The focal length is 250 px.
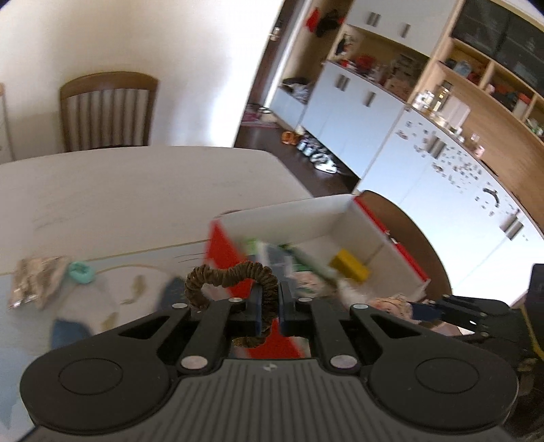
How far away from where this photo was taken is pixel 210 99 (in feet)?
3.78

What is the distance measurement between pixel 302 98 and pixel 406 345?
2.81 meters

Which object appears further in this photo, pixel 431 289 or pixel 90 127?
pixel 90 127

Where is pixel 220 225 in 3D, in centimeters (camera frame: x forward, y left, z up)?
(28.1, 5.6, 0.2)

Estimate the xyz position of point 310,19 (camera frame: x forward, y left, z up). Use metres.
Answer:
(2.125, -0.446, 2.334)

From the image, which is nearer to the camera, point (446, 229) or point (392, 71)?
point (446, 229)

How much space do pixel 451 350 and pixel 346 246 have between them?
1.425 feet

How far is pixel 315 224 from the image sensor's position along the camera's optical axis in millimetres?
434

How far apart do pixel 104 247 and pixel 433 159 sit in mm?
1933

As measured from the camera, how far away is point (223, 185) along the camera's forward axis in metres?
0.51

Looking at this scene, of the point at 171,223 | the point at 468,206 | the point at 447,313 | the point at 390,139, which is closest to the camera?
the point at 447,313

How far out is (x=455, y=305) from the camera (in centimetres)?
20.5

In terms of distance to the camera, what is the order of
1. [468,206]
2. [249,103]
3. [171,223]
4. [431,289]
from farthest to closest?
1. [249,103]
2. [468,206]
3. [431,289]
4. [171,223]

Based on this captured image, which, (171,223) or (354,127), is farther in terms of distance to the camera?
(354,127)

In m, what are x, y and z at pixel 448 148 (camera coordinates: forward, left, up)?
(1.405, -1.253, 0.560)

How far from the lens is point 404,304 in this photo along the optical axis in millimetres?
216

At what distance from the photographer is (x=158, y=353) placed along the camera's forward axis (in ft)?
0.21

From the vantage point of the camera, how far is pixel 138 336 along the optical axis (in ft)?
0.24

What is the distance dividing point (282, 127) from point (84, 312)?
284.9 centimetres

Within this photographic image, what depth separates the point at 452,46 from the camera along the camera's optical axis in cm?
121.6

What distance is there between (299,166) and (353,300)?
6.732 feet

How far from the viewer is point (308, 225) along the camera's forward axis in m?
0.42

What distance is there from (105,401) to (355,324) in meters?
0.08
